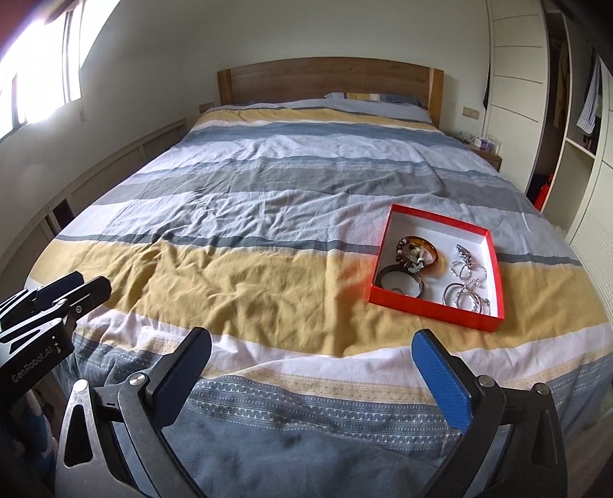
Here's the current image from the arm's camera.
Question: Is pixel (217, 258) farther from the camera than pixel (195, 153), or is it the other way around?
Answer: pixel (195, 153)

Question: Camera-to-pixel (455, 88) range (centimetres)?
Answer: 130.4 centimetres

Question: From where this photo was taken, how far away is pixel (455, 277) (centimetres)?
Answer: 33.7 centimetres

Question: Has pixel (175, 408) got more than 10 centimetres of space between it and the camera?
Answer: nope

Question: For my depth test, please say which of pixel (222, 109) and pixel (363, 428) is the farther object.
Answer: pixel (222, 109)

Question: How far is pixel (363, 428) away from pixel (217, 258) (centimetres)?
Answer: 33.6 centimetres

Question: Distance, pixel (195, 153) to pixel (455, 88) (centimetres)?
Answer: 202.7 centimetres

